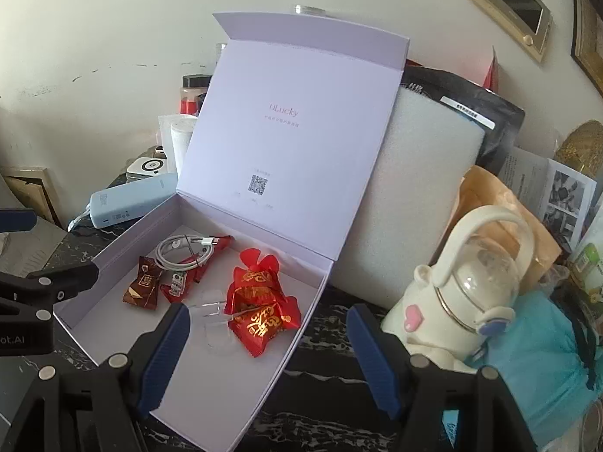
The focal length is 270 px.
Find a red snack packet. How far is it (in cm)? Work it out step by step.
Location: (255, 286)
Opposite edges: (229, 313), (281, 288)
Apparent size = √((281 − 229)² + (313 − 288)²) = 58 px
True size ≈ 5.9 cm
Distance from the camera = focal length × true size / apparent size = 270 × 5.9 / 58 = 27.5 cm
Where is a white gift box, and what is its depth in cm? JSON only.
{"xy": [285, 146], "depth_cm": 28.0}
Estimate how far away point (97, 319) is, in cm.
25.1
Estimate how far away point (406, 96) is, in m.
0.226
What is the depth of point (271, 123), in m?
0.282
